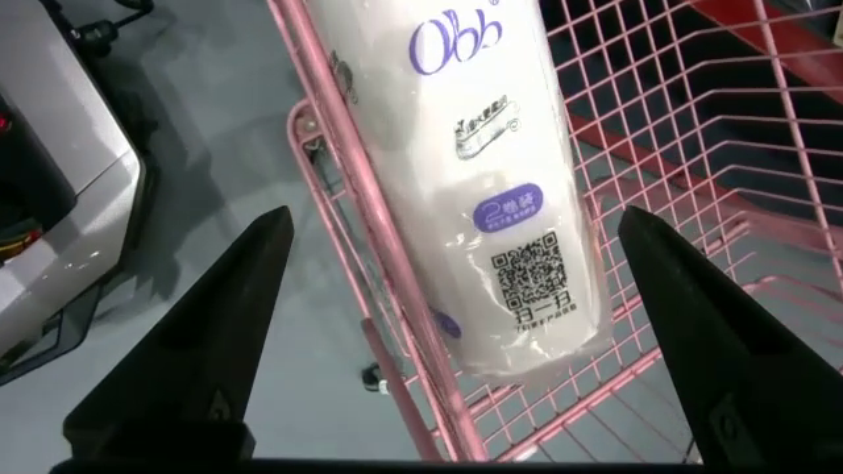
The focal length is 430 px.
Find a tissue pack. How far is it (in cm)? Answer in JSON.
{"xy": [488, 171], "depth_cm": 14.6}
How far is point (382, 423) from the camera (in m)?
0.971
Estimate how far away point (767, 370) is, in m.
0.072
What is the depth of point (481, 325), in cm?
16.7
